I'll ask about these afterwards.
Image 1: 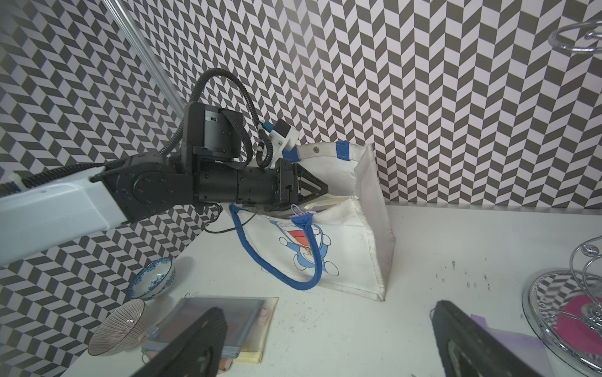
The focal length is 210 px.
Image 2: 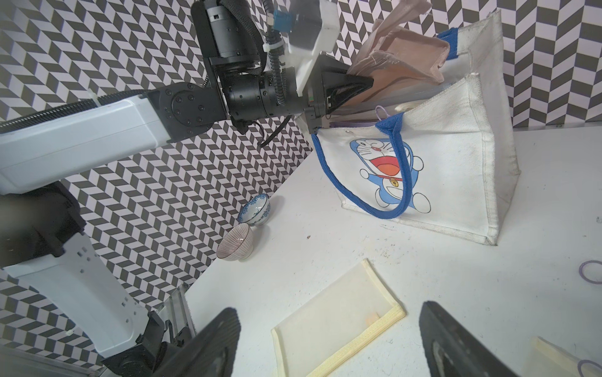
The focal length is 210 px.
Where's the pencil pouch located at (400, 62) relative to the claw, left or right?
Right, that's it.
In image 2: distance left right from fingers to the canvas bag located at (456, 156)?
Close to 165 mm to the right.
